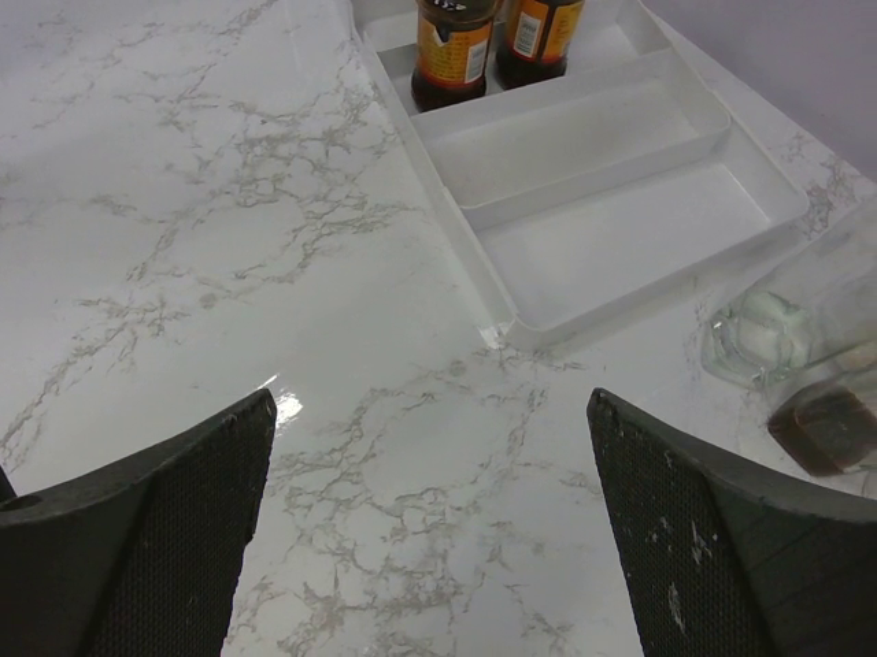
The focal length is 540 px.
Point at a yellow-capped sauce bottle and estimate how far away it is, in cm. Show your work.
Pixel: (540, 28)
Endpoints: (506, 33), (568, 50)
Size in the image = √((568 - 506)² + (50 - 33)²) = 64 px
Actual size ≈ 5.5 cm
Depth = focal length × actual size / size in the image = 540 × 5.5 / 64 = 46.4 cm
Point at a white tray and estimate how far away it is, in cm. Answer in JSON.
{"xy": [583, 188], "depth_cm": 44.2}
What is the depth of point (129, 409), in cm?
36.9
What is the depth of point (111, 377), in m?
0.377
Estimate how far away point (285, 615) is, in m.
0.327
